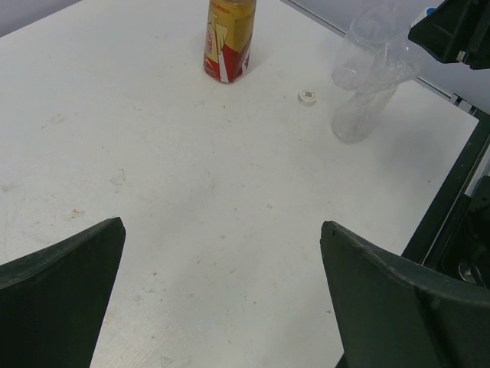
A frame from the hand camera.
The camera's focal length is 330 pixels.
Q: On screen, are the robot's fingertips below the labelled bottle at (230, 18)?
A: yes
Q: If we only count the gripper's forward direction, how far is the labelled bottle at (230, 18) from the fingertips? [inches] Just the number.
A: 15.3
